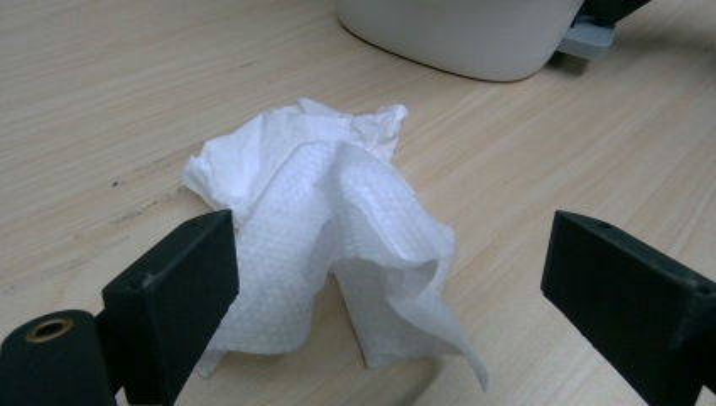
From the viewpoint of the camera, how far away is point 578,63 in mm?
290

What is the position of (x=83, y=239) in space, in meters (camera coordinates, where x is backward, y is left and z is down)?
(-0.167, 0.127, 0.017)

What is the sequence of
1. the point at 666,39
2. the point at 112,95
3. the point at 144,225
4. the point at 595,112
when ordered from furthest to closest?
1. the point at 666,39
2. the point at 595,112
3. the point at 112,95
4. the point at 144,225

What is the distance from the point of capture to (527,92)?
261mm

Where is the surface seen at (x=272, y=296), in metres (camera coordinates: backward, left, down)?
(-0.139, 0.032, 0.035)

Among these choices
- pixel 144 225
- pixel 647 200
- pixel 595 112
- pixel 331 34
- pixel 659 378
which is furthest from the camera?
pixel 331 34

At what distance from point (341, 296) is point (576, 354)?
0.10 m

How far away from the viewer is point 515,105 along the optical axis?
0.823ft

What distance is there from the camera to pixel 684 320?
63mm

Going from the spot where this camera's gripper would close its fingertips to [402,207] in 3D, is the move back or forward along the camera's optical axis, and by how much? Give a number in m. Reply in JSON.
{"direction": "forward", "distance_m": 0.026}

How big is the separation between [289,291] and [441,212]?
0.09 m

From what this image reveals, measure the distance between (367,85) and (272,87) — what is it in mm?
64

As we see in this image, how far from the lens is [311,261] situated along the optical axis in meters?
0.15

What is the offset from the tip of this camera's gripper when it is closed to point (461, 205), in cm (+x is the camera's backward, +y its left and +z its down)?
(-8.1, -4.5, -0.6)

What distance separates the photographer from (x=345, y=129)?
0.649ft

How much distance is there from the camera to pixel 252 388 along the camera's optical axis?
13.6cm

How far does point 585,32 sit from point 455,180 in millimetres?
162

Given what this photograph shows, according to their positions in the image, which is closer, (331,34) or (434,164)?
(434,164)

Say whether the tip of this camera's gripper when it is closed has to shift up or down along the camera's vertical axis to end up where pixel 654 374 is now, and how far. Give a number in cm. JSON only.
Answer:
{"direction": "down", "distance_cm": 2.5}

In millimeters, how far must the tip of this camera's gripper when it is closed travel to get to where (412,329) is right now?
50

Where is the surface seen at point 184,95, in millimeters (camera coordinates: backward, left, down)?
(-234, 111, -69)

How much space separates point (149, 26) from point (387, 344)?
0.29 meters

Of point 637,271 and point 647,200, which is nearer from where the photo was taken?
point 637,271

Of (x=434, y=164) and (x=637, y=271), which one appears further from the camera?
(x=434, y=164)

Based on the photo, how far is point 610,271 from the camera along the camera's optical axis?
77 mm

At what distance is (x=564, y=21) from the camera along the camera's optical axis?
23.4 cm

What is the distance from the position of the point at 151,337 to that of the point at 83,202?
0.16m
